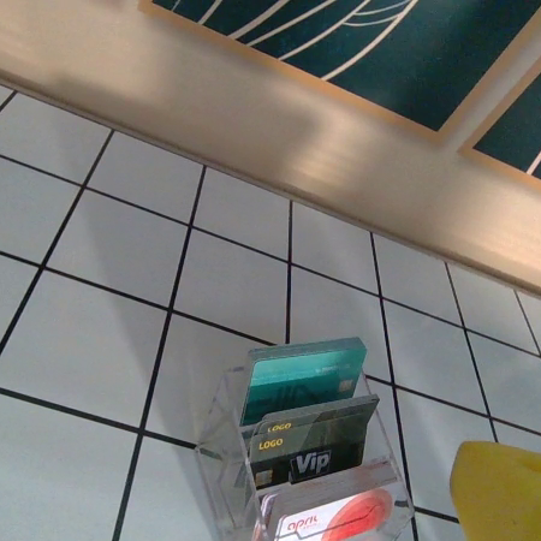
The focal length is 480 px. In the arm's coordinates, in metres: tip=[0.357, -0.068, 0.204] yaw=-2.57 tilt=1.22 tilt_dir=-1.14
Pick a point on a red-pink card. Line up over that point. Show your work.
Red-pink card: at (338, 529)
Going straight down, the gripper lands: below the image
Gap right in the image ≈ 0.137 m
Gap up in the image ≈ 0.041 m
Image right, in the arm's axes = (cos(yaw), sin(yaw)) = (cos(-2.57), sin(-2.57)) = (-0.841, -0.541)
Image up, in the arm's axes = (-sin(yaw), cos(yaw)) = (0.541, -0.841)
Move = gap right × image right + gap up × image up = 0.137 × (-0.841, -0.541) + 0.041 × (0.541, -0.841) = (-0.093, -0.109) m
Goal = tip + move = (0.357, -0.068) + (-0.093, -0.109) = (0.264, -0.177) m
Distance to move = √((-0.093)² + (-0.109)²) = 0.143 m
Already lined up (within 0.02 m)? 0.143 ≥ 0.02, so no
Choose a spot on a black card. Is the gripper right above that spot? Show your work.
Black card: at (314, 447)
Going straight down, the gripper lands: below the image
Gap right in the image ≈ 0.118 m
Gap up in the image ≈ 0.080 m
Image right, in the arm's axes = (cos(yaw), sin(yaw)) = (cos(-2.57), sin(-2.57)) = (-0.841, -0.541)
Image up, in the arm's axes = (-sin(yaw), cos(yaw)) = (0.541, -0.841)
Move = gap right × image right + gap up × image up = 0.118 × (-0.841, -0.541) + 0.080 × (0.541, -0.841) = (-0.056, -0.131) m
Goal = tip + move = (0.357, -0.068) + (-0.056, -0.131) = (0.301, -0.199) m
Distance to move = √((-0.056)² + (-0.131)²) = 0.142 m
Lined up (within 0.02 m)? 0.142 ≥ 0.02, so no
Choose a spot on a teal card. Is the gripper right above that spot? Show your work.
Teal card: at (302, 375)
Going straight down, the gripper lands: below the image
Gap right in the image ≈ 0.106 m
Gap up in the image ≈ 0.116 m
Image right, in the arm's axes = (cos(yaw), sin(yaw)) = (cos(-2.57), sin(-2.57)) = (-0.841, -0.541)
Image up, in the arm's axes = (-sin(yaw), cos(yaw)) = (0.541, -0.841)
Move = gap right × image right + gap up × image up = 0.106 × (-0.841, -0.541) + 0.116 × (0.541, -0.841) = (-0.026, -0.155) m
Goal = tip + move = (0.357, -0.068) + (-0.026, -0.155) = (0.331, -0.223) m
Distance to move = √((-0.026)² + (-0.155)²) = 0.157 m
Lined up (within 0.02 m)? 0.157 ≥ 0.02, so no
